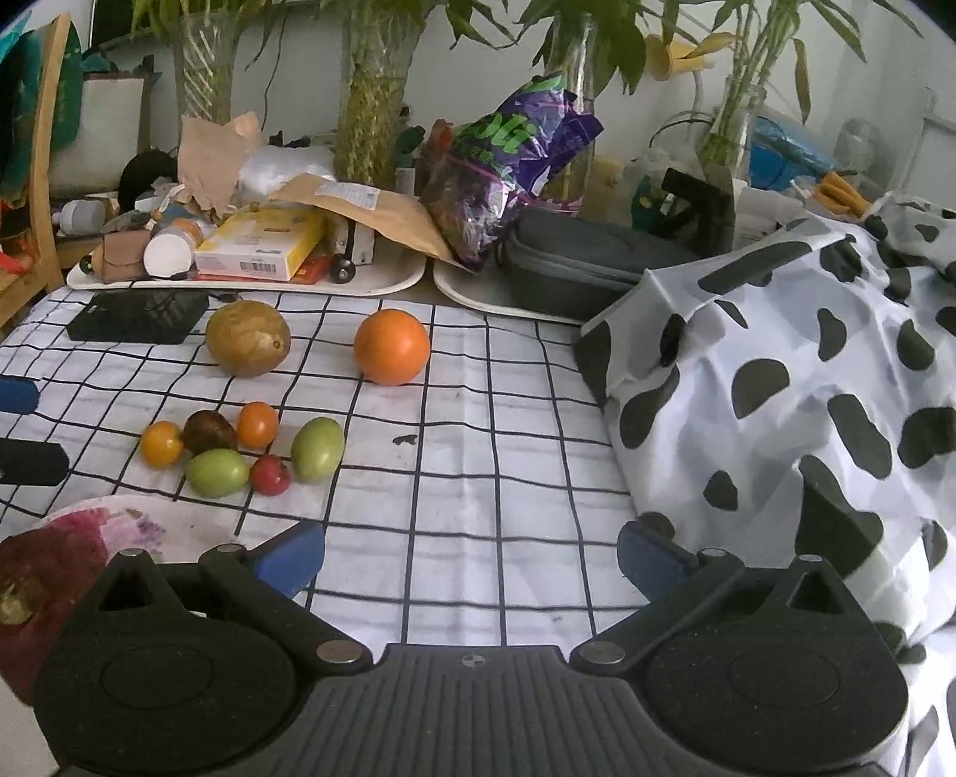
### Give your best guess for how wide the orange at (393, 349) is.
2.0 inches

